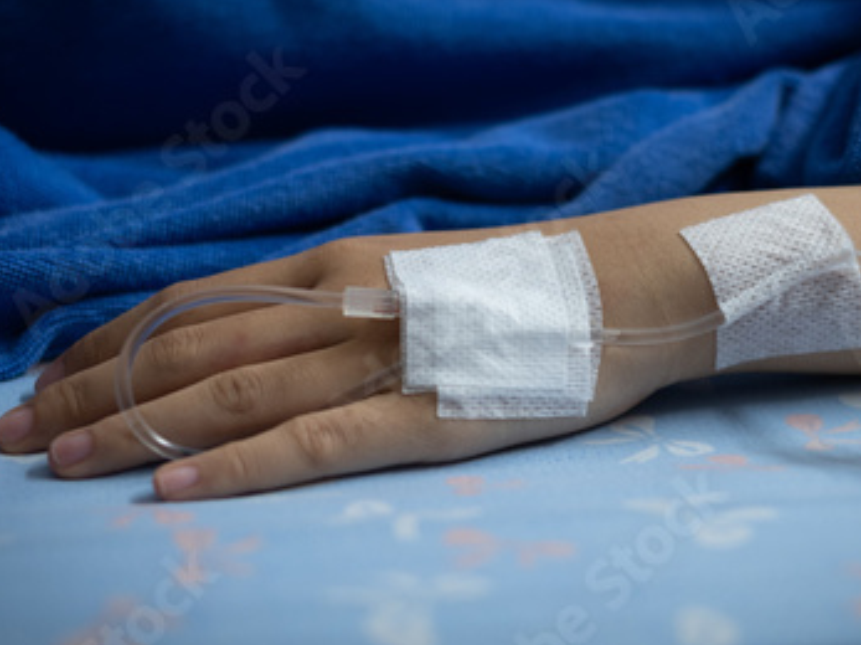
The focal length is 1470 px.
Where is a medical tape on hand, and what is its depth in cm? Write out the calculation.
Pixel: (499, 326)
Edge pixels: (400, 301), (599, 348)
Apparent span = √((599 - 400)² + (348 - 301)²) = 204 px
Real span ≈ 5.3 cm
Distance = focal length · real span / apparent span = 1470 · 5.3 / 204 = 38.2 cm
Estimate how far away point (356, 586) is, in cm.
33.3
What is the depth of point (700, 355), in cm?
40.2
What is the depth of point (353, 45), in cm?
51.3
